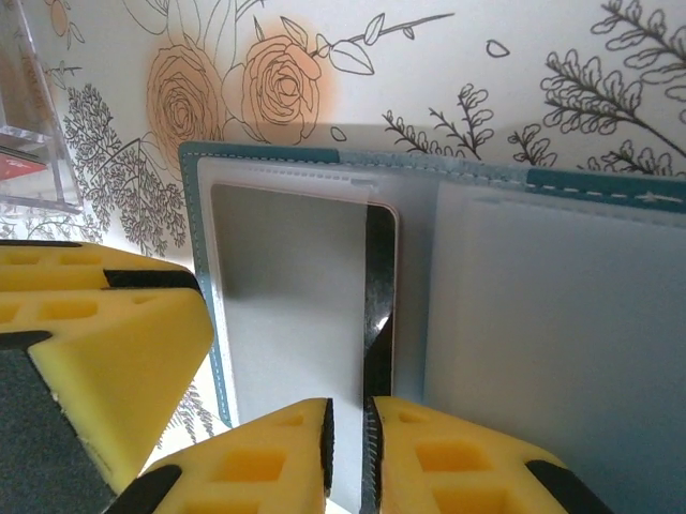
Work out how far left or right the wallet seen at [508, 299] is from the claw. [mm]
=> 26 millimeters right
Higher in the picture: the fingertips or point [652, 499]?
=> the fingertips
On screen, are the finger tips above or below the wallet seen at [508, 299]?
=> below
